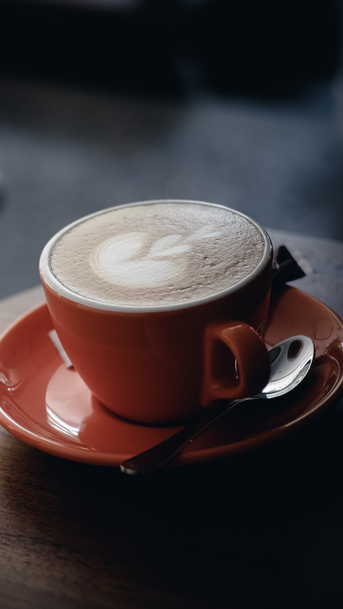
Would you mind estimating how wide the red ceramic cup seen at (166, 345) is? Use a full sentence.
Measured across, the red ceramic cup seen at (166, 345) comes to 9.2 cm.
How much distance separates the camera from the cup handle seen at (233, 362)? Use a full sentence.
The depth of the cup handle seen at (233, 362) is 32.0 cm.
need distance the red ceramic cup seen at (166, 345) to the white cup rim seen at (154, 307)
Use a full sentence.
The distance from the red ceramic cup seen at (166, 345) to the white cup rim seen at (154, 307) is 1.8 cm.
